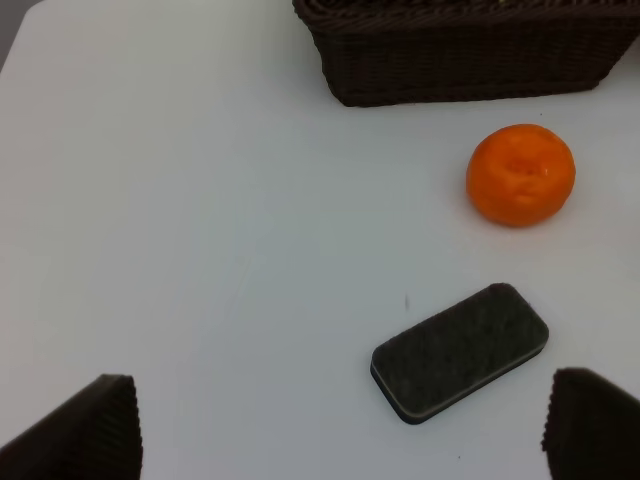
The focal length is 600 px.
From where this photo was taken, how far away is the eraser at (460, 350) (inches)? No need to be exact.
~15 inches
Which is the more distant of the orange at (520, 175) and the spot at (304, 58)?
the spot at (304, 58)
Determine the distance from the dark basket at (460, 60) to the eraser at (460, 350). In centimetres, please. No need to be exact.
~23 centimetres
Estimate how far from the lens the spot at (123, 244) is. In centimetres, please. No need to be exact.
~44 centimetres
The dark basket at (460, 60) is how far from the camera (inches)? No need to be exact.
~19 inches
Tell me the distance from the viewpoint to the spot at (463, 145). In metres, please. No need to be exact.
~0.50 metres
